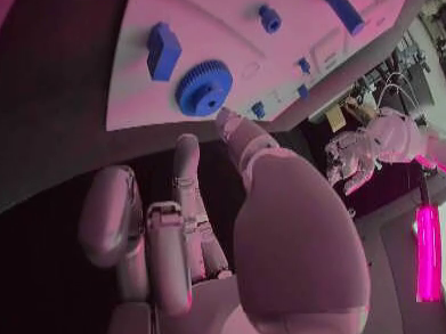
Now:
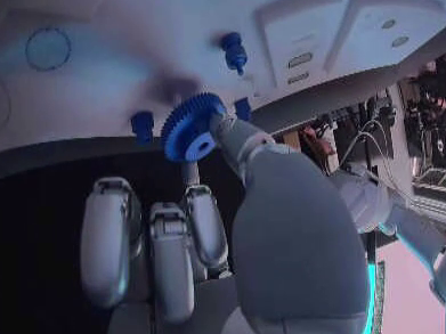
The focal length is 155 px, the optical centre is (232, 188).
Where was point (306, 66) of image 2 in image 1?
[334, 58]
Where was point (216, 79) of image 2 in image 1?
[293, 78]
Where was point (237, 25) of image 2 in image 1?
[305, 54]
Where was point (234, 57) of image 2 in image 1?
[306, 68]
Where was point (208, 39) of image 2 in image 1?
[294, 62]
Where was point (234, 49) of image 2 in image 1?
[305, 64]
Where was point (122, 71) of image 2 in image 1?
[263, 79]
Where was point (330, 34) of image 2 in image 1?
[341, 40]
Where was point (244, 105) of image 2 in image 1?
[304, 88]
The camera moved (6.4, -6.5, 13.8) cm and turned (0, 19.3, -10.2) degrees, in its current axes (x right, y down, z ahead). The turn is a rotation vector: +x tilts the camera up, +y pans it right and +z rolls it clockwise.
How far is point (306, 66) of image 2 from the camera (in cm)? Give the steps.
Match in image 1: (334, 58)
Lens distortion: too large to triangulate
Depth ~ 13.3 cm
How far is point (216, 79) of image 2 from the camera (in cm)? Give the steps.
Match in image 1: (293, 78)
Lens distortion: too large to triangulate
Depth ~ 12.3 cm
